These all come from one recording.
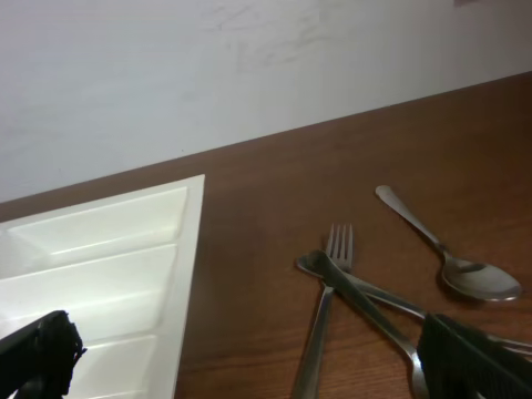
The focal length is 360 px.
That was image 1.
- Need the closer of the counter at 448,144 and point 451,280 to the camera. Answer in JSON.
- {"value": "point 451,280"}
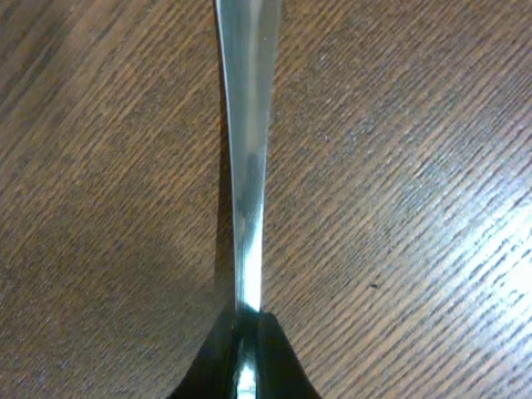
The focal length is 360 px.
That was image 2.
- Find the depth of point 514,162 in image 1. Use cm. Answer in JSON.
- {"value_cm": 40.8}
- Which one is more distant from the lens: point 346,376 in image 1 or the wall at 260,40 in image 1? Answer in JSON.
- {"value": "wall at 260,40 in image 1"}
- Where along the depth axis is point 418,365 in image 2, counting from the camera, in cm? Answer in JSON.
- {"value_cm": 10.1}
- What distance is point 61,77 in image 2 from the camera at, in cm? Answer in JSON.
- {"value_cm": 9.0}
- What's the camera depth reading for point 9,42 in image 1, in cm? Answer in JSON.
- {"value_cm": 51.1}
